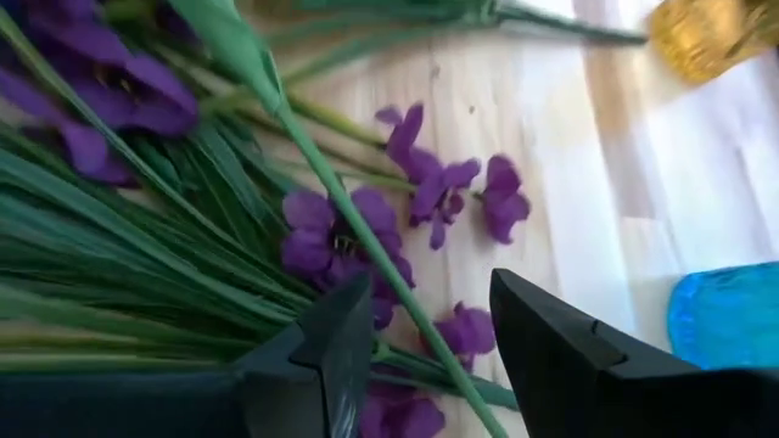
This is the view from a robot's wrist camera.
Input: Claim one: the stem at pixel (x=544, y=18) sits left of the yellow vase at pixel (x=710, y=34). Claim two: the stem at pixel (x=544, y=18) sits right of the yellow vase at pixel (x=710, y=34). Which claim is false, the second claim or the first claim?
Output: the second claim
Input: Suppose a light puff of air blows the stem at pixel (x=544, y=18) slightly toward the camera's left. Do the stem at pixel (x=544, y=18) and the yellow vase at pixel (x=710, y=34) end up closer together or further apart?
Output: further apart
